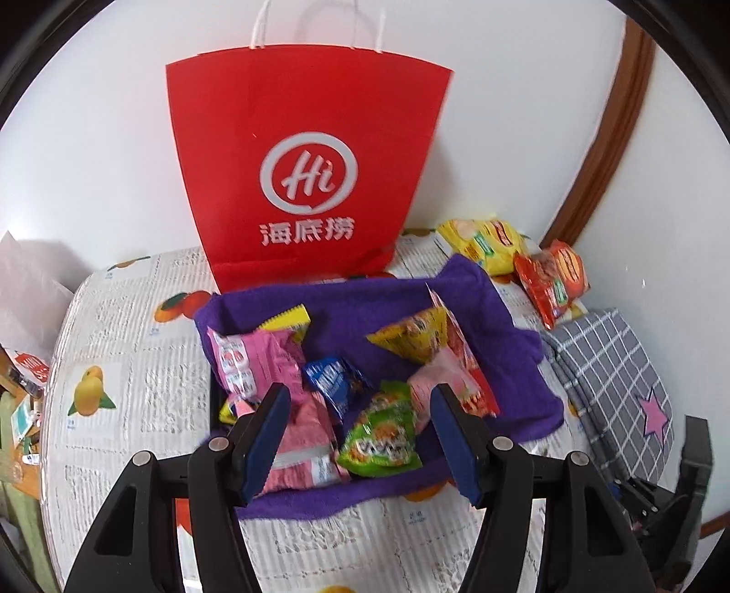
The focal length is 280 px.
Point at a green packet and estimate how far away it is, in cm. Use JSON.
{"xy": [381, 438], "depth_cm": 20.3}
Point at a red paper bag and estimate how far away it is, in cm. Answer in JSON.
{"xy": [306, 174], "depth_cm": 21.7}
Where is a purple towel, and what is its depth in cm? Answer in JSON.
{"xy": [497, 329], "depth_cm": 30.8}
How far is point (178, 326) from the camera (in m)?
0.28
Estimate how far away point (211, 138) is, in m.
0.16
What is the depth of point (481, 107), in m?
0.30
